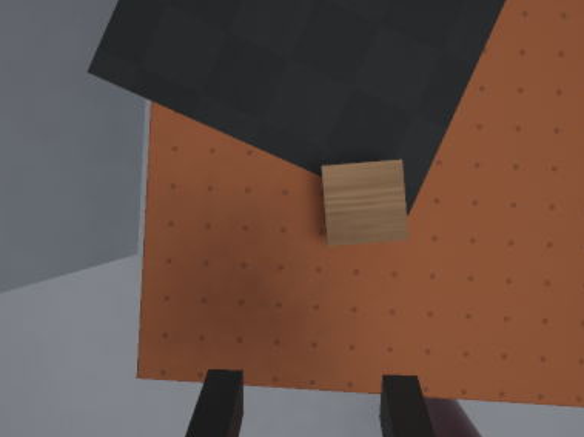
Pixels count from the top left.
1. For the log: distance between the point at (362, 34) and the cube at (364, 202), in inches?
5.5 inches
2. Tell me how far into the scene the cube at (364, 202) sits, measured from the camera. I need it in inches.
14.0 inches
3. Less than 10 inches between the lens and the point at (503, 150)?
No
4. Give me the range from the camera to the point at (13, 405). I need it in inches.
54.8 inches
